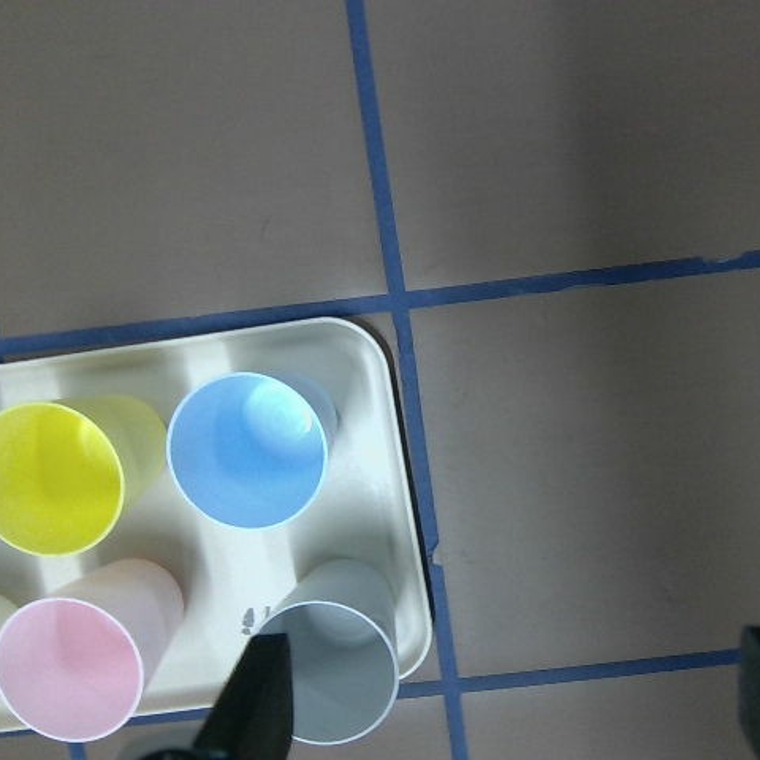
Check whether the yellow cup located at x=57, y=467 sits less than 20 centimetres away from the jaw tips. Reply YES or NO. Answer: NO
